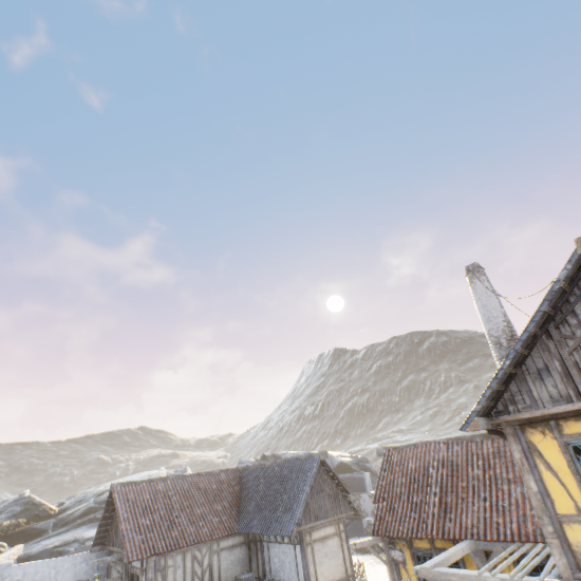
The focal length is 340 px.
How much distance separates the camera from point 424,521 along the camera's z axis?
11496 millimetres

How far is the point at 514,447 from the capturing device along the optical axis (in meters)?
7.67

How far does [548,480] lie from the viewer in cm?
709

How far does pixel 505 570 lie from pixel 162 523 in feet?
46.3

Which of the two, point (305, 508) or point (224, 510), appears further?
point (224, 510)

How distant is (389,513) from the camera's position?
1252cm

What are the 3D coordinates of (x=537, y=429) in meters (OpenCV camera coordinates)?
(5.39, 3.08, 7.45)

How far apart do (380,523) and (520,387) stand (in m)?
8.36

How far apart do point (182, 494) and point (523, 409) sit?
56.5 ft

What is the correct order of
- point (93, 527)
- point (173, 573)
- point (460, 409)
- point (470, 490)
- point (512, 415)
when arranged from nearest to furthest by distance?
point (512, 415) → point (470, 490) → point (173, 573) → point (93, 527) → point (460, 409)

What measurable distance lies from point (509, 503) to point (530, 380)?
5.45 m

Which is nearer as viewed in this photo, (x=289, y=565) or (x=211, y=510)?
(x=289, y=565)

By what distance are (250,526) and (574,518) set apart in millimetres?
14308

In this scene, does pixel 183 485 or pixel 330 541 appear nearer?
pixel 330 541

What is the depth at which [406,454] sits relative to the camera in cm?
1428

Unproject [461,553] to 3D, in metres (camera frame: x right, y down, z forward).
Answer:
(4.79, 7.43, 9.30)

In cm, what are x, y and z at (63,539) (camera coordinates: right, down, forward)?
(-1706, 1876, 2384)

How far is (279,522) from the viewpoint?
49.6 ft

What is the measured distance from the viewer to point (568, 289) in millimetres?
7388

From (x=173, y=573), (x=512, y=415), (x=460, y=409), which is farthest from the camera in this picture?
(x=460, y=409)

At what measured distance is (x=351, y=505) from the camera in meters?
17.2

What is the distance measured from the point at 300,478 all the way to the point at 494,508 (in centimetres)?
896

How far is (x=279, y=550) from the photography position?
15472mm
